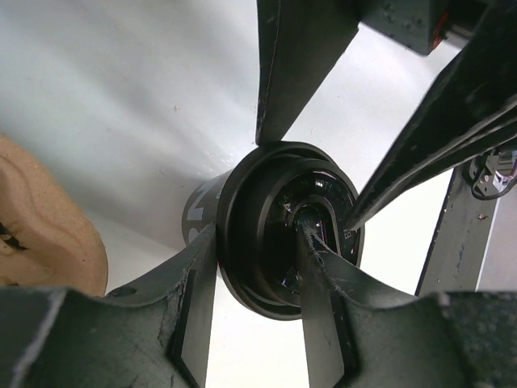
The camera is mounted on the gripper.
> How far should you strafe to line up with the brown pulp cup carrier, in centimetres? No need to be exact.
left 9 centimetres
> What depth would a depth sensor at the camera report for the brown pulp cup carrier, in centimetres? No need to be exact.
14 centimetres
